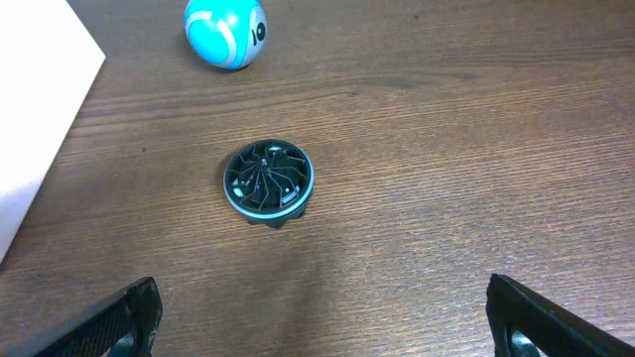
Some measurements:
The black finned disc seen at column 268, row 183 has a width of 5.3 centimeters.
As for the blue ball seen at column 225, row 23 and the black finned disc seen at column 268, row 183, the farther away is the blue ball.
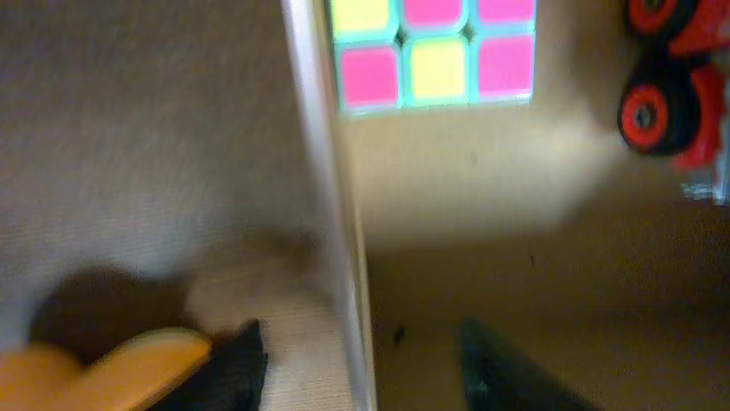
The colourful puzzle cube seen at column 435, row 56 has a width of 1.8 centimeters.
